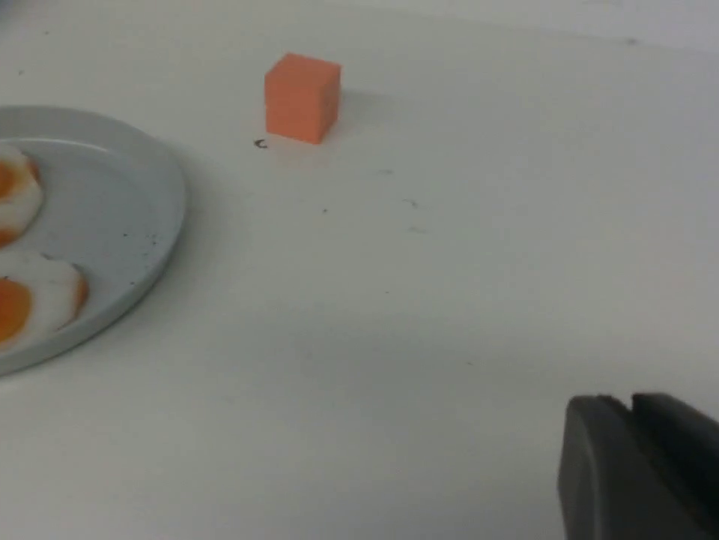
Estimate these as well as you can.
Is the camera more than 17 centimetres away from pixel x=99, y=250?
Yep.
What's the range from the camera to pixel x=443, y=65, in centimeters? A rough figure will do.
49
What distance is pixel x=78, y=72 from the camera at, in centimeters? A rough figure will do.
45
